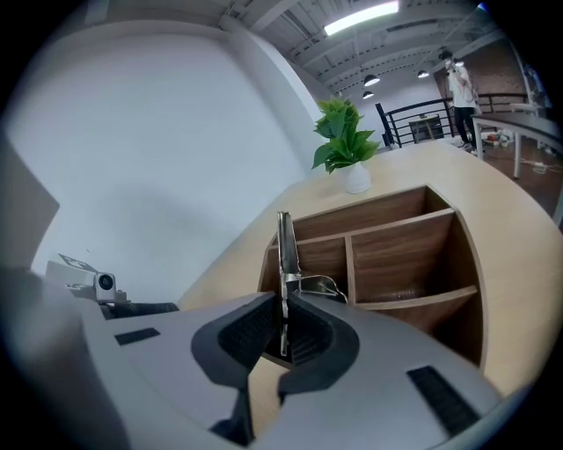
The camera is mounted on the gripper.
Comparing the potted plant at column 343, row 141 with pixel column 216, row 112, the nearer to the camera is the potted plant at column 343, row 141.
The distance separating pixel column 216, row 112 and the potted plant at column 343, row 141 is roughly 80.5 cm.
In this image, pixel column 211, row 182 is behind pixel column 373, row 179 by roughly 21.5 cm.
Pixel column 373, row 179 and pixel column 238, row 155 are 71.3 cm apart.
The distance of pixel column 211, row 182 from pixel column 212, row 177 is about 3.0 cm.
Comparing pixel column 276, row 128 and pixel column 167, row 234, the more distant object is pixel column 276, row 128.
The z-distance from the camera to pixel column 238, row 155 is 72.3 cm.
